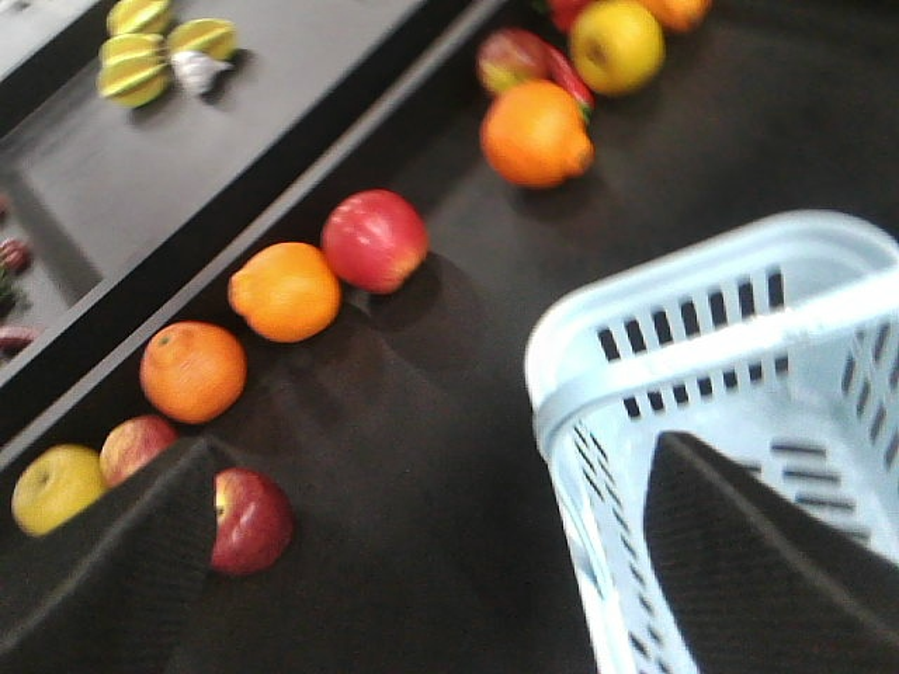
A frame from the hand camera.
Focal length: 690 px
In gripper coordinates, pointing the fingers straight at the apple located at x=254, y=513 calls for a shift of 12.4 cm to the left and 25.5 cm down.
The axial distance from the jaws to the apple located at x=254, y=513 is 31.9 cm.
